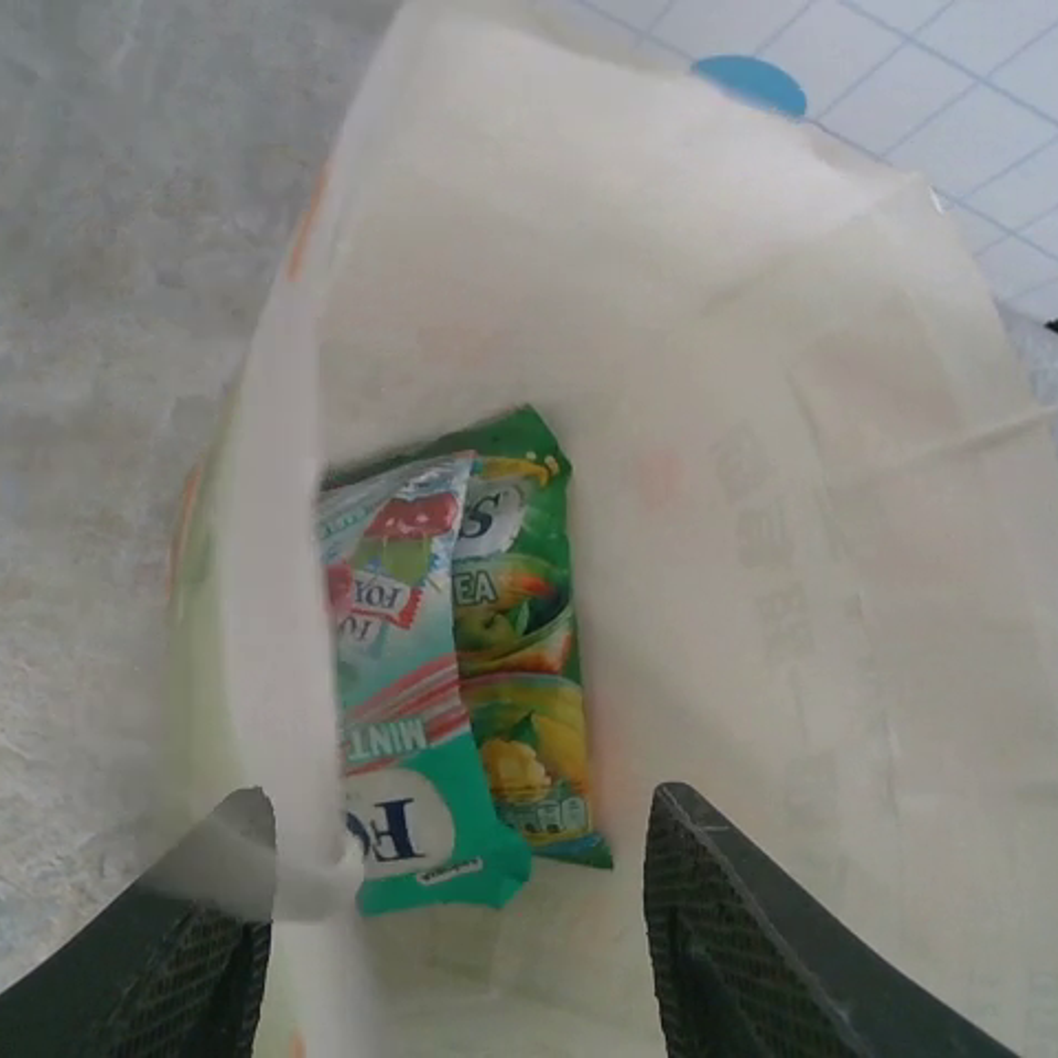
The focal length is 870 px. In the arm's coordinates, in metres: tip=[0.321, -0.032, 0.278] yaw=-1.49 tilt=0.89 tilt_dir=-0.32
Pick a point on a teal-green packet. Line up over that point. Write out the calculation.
Teal-green packet: pixel (411, 730)
Going straight down, the gripper lands at: (156, 821)
Offset right in the picture ≈ 0.063 m
Offset up in the picture ≈ 0.027 m
Picture right, in the arm's axes = (cos(yaw), sin(yaw)) = (cos(-1.49), sin(-1.49)) = (0.081, -0.997)
Picture up, in the arm's axes = (-sin(yaw), cos(yaw)) = (0.997, 0.081)
Move = offset right × picture right + offset up × picture up = 0.063 × (0.081, -0.997) + 0.027 × (0.997, 0.081) = (0.032, -0.061) m
Target = tip + move = (0.321, -0.032) + (0.032, -0.061) = (0.353, -0.093) m
Length of the move = √(0.032² + (-0.061)²) = 0.069 m
Already lined up (within 0.02 m)? 0.069 ≥ 0.02, so no
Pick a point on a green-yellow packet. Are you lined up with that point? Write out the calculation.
Green-yellow packet: pixel (530, 664)
Going straight down, the gripper lands at: (156, 821)
Offset right in the picture ≈ 0.108 m
Offset up in the picture ≈ 0.051 m
Picture right, in the arm's axes = (cos(yaw), sin(yaw)) = (cos(-1.49), sin(-1.49)) = (0.081, -0.997)
Picture up, in the arm's axes = (-sin(yaw), cos(yaw)) = (0.997, 0.081)
Move = offset right × picture right + offset up × picture up = 0.108 × (0.081, -0.997) + 0.051 × (0.997, 0.081) = (0.060, -0.104) m
Target = tip + move = (0.321, -0.032) + (0.060, -0.104) = (0.381, -0.136) m
Length of the move = √(0.060² + (-0.104)²) = 0.120 m
Lined up (within 0.02 m)? 0.120 ≥ 0.02, so no
